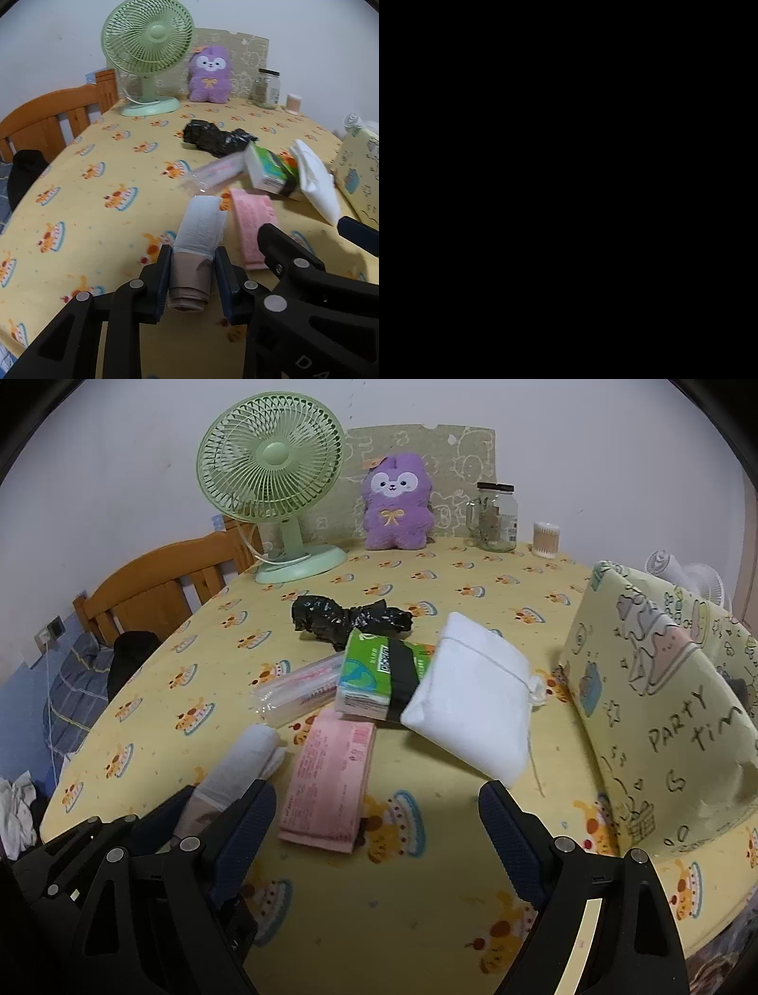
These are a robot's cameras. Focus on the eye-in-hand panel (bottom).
The spot at <390, 734> is how far from the camera, in centimeters?

17.9 cm

Let me know the depth of the pink pack @ <331, 782>. I need it in centimeters.

14.6 cm

The black bag @ <346, 620> nearer to the lens than the white pouch @ <473, 692>?

no

Compute the depth of the spot at <241, 923> in camera coordinates. I need it in centimeters.

6.6 cm

distance the green tissue pack @ <375, 672> and the pink pack @ <331, 782>
I need it in centimeters.

6.4 cm

Tell me the distance from the viewpoint to the green tissue pack @ <375, 672>. I need it in centimeters.

16.3 cm

